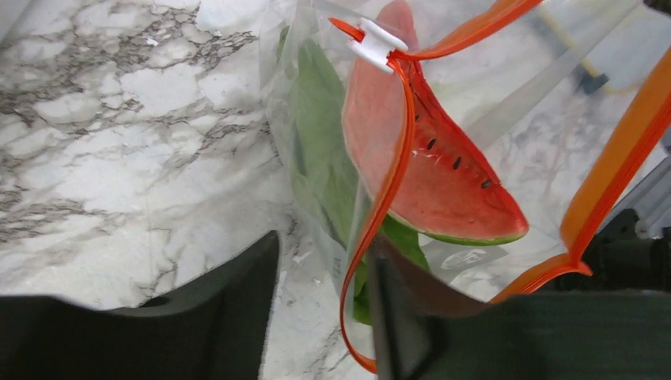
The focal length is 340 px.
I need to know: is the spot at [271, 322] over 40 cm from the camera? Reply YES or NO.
NO
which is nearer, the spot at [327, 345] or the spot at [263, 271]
The spot at [263, 271]
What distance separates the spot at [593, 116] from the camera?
Roughly 50.1 cm
